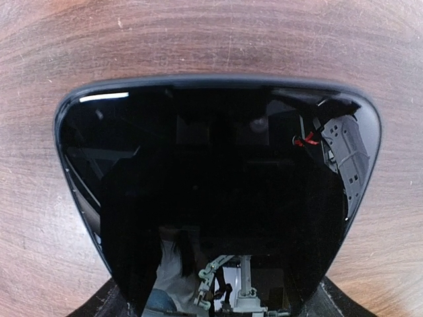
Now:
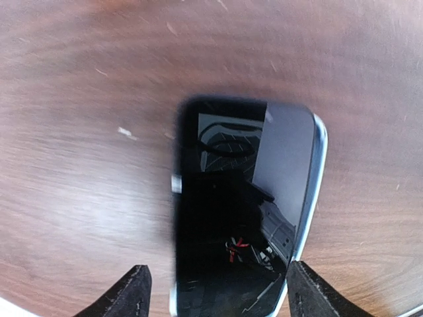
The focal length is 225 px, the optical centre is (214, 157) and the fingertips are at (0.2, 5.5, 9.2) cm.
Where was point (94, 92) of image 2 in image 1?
[43, 102]
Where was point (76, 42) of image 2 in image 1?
[29, 52]
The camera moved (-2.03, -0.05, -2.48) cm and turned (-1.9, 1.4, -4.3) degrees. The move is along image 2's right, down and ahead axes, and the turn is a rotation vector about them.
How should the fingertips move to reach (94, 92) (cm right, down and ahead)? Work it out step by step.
In image 1: (43, 102)
Lens distortion: too large to triangulate
Estimated depth ≈ 11.7 cm
Right of the camera ≈ -7.2 cm
Down from the camera ≈ -3.9 cm
Offset = (right, down, depth) - fingertips = (-7.2, -3.9, 11.7) - (0.2, 5.5, 9.2) = (-7.4, -9.4, 2.5) cm
Between the fingers? no
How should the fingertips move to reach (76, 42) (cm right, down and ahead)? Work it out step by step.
In image 1: (29, 52)
Lens distortion: too large to triangulate
Estimated depth ≈ 11.2 cm
Right of the camera ≈ -8.8 cm
Down from the camera ≈ -7.4 cm
Offset = (right, down, depth) - fingertips = (-8.8, -7.4, 11.2) - (0.2, 5.5, 9.2) = (-9.0, -12.9, 2.0) cm
Between the fingers? no
